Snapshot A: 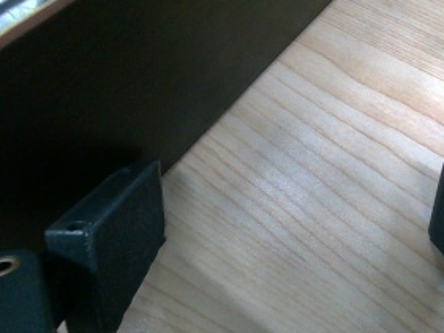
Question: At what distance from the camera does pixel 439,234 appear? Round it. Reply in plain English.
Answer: It's roughly 0.08m from the lens.

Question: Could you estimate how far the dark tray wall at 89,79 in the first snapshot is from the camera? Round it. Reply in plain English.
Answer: Looks like 0.07m.

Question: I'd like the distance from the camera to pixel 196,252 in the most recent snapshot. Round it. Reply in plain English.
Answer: Somewhere near 0.10m.

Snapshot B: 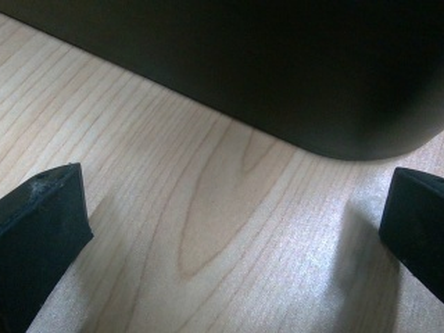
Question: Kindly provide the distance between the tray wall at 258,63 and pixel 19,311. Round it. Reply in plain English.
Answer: Approximately 0.08m.

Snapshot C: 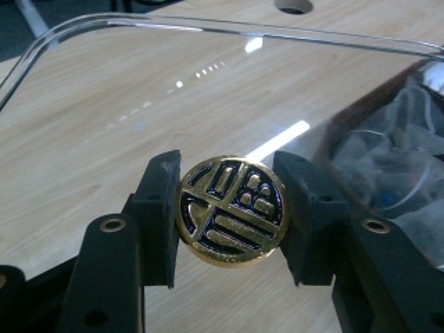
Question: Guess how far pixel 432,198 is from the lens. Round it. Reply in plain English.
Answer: Pixel 432,198 sits about 0.17m away.

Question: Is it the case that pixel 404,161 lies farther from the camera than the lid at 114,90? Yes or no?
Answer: No.

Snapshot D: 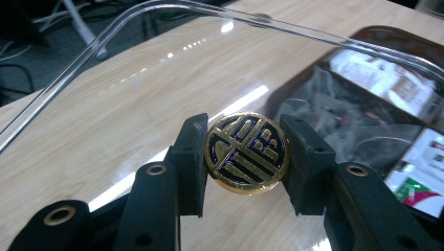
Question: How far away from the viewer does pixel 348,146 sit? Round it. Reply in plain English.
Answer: Depth: 0.22m.

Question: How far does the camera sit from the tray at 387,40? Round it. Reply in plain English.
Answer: 0.31m.

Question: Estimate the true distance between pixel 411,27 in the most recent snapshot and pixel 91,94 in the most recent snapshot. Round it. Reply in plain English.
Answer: approx 0.56m

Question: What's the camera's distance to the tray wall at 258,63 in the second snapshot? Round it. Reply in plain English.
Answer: It's roughly 0.08m from the lens.

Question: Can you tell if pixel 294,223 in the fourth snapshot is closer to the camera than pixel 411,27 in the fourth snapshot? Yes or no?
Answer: Yes.

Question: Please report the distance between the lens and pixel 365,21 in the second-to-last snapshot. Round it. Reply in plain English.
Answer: Estimated at 0.37m.

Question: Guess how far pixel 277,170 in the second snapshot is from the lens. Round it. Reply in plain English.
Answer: The camera is 0.11m from pixel 277,170 in the second snapshot.

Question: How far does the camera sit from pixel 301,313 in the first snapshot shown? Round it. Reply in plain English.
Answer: 0.09m from the camera.

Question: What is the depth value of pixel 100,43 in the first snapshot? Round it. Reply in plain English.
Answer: Roughly 0.07m from the viewpoint.

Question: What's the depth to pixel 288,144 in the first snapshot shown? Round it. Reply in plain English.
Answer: 0.11m, roughly.

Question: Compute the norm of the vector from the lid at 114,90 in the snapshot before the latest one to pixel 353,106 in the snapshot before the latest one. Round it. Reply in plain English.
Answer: Roughly 0.21m in a straight line.

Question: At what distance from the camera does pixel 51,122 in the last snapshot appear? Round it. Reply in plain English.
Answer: About 0.31m.

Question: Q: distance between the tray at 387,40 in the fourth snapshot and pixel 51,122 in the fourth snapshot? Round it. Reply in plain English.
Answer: Looks like 0.48m.

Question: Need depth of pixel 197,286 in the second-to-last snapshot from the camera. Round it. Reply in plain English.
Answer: Estimated at 0.18m.

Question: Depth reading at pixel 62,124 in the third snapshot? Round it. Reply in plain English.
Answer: Close to 0.25m.

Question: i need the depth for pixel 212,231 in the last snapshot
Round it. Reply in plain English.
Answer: 0.22m or so.

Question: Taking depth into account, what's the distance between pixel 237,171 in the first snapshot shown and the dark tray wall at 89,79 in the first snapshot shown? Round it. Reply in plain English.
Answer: roughly 0.06m

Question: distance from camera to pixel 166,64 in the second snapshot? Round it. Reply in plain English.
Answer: 0.10m.

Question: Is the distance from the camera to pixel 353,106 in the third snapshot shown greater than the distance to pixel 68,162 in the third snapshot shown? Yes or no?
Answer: No.

